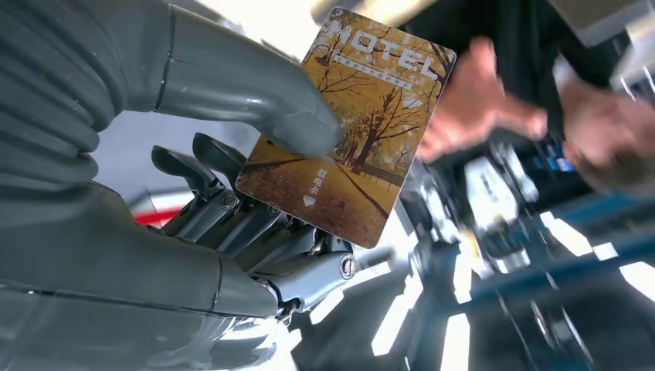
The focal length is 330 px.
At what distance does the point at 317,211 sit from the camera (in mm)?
126

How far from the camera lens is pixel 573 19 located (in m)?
0.280

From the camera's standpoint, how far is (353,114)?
13.1 centimetres

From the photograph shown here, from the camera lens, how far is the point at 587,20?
27.5cm

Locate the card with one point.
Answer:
(347, 131)

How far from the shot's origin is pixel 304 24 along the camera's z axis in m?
0.525

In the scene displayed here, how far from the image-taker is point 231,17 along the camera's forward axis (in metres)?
0.439
